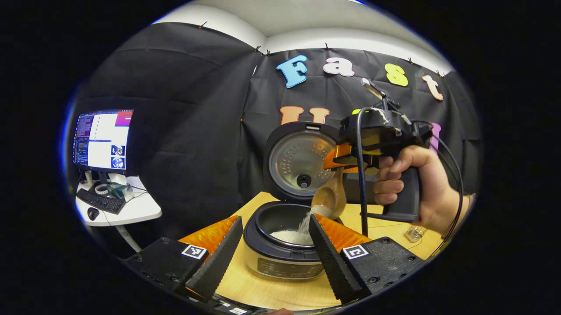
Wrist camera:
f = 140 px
Measured from the camera, the inner pot located at (288, 236) is 30 centimetres away.
Pixel (241, 168) sits 90 centimetres from the camera.
Between pixel (211, 107) and pixel (321, 157), the lens is nearest to pixel (321, 157).
Relative to the camera, pixel (187, 152) sits at a depth of 67 centimetres.
Pixel (280, 117) appears at a camera distance of 84 centimetres.
Looking through the camera, pixel (189, 183) is about 69 centimetres away.
In the real scene, the inner pot located at (288, 236) and pixel (280, 117) are separated by 74 centimetres, point to point.
